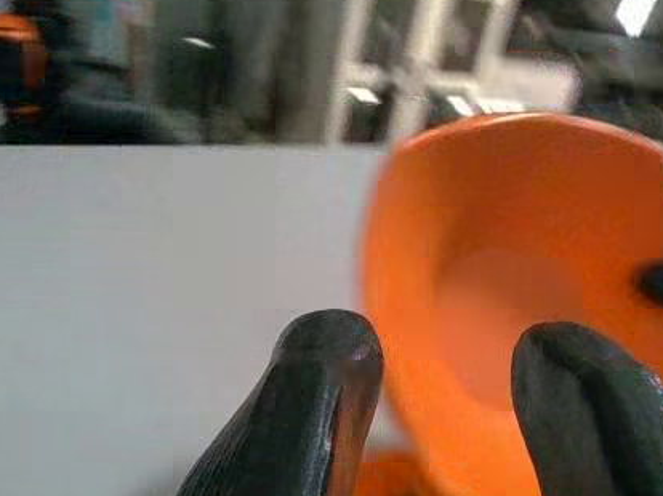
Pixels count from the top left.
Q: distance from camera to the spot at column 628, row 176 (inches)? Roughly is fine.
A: Around 10 in.
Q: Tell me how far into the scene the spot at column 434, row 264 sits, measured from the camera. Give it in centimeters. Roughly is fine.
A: Around 27 cm.
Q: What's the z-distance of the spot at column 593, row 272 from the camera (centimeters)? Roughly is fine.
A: Around 28 cm.
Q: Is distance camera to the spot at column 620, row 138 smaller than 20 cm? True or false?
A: False.
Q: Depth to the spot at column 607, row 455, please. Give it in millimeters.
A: Around 64 mm.
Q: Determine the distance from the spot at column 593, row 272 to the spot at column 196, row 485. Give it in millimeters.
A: Around 247 mm.
